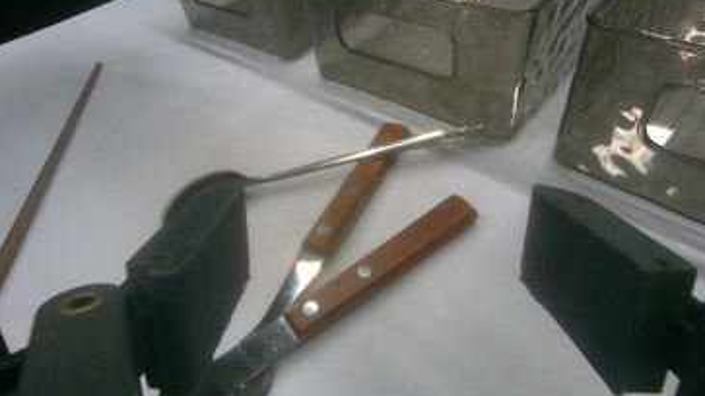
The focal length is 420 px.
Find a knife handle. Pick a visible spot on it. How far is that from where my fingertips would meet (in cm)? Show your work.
Where the fingertips would meet: pixel (380, 205), depth ≈ 11.2 cm
Knife handle: pixel (434, 230), depth ≈ 19.0 cm
Ahead = object depth − fingertip depth = 19.0 − 11.2 = 7.8 cm
Right of the fingertips ≈ 3.0 cm
Down from the fingertips ≈ 1.6 cm
Distance = √(ahead² + right² + down²) = √(7.8² + 3.0² + 1.6²) = 8.5 cm
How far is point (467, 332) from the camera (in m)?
0.167
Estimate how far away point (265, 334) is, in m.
0.164
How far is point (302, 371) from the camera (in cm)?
16.5
